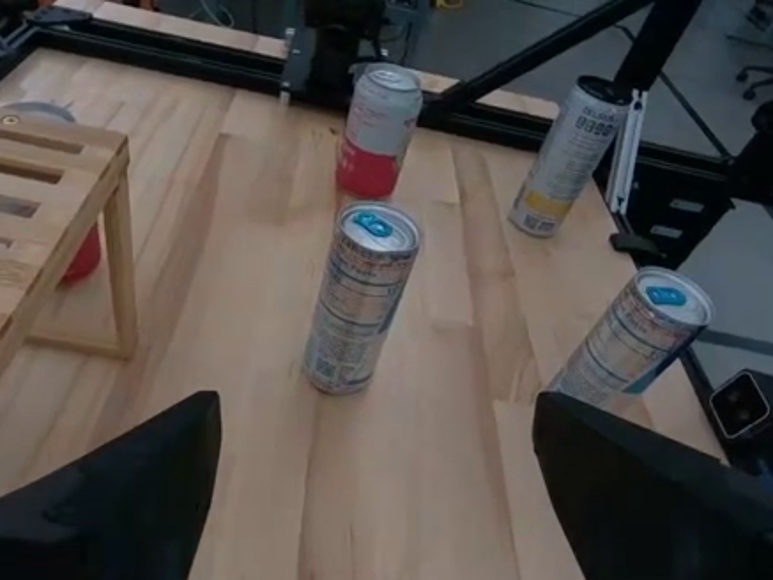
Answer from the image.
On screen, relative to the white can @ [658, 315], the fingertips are lower.
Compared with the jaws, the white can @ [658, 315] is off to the right.
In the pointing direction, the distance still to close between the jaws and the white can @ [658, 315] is 23.2 cm.
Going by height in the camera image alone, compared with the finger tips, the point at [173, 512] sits lower.
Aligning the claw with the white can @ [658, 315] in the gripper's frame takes 18.7 cm to the right and 5.9 cm down.
